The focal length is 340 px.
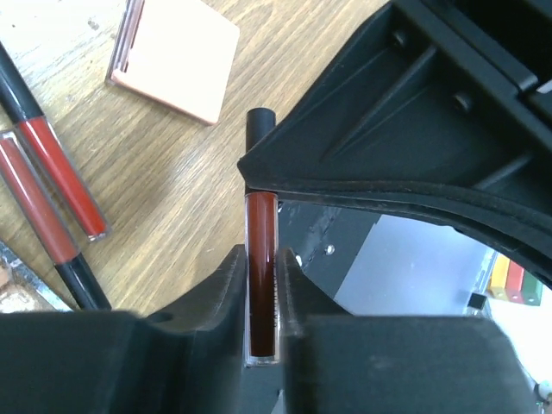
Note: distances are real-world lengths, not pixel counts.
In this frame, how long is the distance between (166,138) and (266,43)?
4.31 inches

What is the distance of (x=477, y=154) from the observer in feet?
0.312

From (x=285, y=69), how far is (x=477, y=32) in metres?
0.198

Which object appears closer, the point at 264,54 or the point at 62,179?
the point at 62,179

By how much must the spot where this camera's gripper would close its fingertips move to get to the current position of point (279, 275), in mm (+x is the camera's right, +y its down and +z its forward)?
(7, 2, -42)

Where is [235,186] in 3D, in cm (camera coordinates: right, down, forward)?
(-3.1, -1.8, 24.8)

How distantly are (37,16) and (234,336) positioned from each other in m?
0.175

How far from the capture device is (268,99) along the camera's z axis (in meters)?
0.260

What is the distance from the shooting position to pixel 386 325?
0.107 feet

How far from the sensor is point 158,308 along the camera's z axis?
217mm

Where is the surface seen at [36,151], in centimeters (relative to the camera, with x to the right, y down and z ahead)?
(-11.3, -2.8, 15.6)

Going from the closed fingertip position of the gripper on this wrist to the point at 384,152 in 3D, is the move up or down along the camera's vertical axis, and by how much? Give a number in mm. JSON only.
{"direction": "up", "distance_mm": 38}

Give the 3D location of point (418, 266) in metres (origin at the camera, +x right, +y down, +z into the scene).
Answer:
(0.199, 0.078, 0.476)

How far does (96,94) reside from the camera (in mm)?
178

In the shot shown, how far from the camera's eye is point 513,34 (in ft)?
0.285

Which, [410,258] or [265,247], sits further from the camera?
[410,258]

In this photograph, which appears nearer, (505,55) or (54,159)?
(505,55)

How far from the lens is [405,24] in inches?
3.95

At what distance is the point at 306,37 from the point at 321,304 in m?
0.258

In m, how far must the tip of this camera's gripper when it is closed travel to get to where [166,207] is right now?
0.093

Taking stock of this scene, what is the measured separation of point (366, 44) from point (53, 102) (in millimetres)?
151

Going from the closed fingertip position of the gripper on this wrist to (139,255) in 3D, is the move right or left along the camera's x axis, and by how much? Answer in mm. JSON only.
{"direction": "left", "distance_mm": 78}

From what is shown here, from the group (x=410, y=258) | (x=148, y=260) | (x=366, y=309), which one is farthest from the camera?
(x=410, y=258)

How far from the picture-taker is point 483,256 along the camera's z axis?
686 mm

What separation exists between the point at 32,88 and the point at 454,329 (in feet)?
0.650

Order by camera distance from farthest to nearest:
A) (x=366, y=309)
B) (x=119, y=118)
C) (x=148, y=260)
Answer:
(x=366, y=309), (x=148, y=260), (x=119, y=118)

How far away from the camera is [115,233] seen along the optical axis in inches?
7.61
